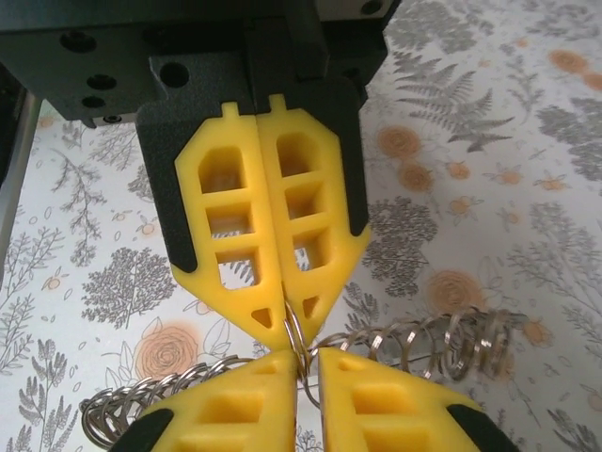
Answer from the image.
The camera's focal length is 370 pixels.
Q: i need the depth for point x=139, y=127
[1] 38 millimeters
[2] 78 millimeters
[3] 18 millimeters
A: 2
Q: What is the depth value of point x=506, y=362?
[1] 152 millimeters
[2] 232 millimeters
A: 2
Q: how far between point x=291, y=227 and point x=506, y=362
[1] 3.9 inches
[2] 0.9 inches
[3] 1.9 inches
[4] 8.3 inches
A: 4
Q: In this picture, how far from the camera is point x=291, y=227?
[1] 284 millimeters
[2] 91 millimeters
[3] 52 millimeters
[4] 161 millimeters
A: 2
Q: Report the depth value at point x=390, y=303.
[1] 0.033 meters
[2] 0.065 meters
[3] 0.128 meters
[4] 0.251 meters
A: 4
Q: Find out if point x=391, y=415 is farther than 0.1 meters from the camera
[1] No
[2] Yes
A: 1
